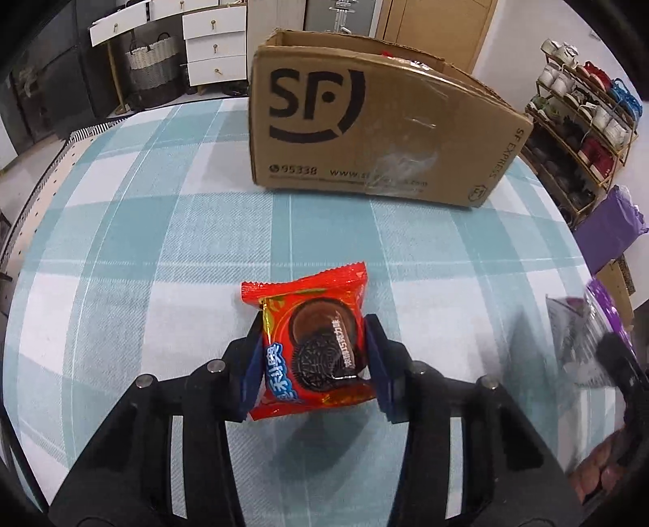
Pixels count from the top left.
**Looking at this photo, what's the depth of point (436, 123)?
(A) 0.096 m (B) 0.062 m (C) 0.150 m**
C

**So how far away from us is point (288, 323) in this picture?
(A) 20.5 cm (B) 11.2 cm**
B

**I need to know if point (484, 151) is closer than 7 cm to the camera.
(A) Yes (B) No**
B

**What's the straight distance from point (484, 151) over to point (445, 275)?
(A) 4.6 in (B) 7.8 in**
A

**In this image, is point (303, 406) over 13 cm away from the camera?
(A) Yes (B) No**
B

